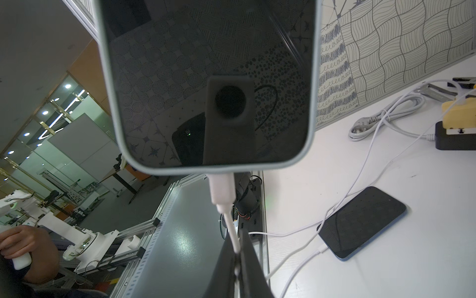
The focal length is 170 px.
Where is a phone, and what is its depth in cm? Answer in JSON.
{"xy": [357, 222], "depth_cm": 31.4}
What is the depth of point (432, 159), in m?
0.326
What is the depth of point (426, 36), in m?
0.507
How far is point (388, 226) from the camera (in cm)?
28.8
